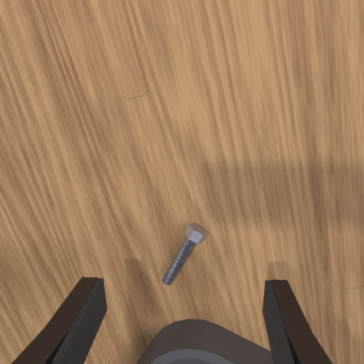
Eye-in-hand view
Q: fingertip offset to the bolt in gripper frame? (in m) Roughly is fine. Reply in plain English.
The move is 0.00 m to the right, 0.01 m up and 0.03 m forward.
